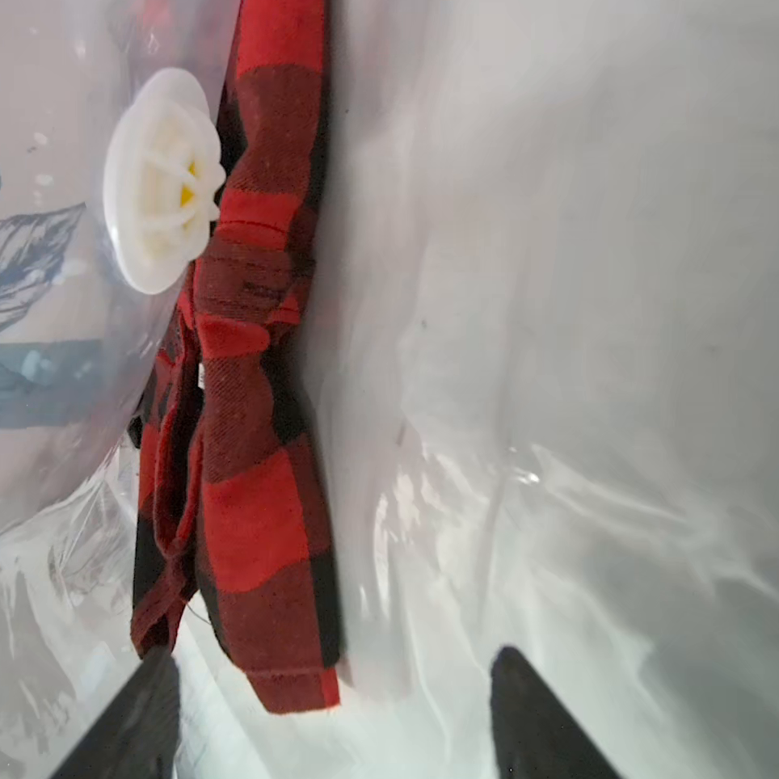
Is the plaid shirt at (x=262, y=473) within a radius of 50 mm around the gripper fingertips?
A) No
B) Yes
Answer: A
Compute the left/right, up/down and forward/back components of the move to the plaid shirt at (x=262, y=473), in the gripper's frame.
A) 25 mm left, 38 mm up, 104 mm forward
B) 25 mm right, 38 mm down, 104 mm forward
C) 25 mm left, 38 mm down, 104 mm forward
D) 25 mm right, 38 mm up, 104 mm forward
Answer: C
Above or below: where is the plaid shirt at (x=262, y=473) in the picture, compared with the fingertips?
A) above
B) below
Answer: A
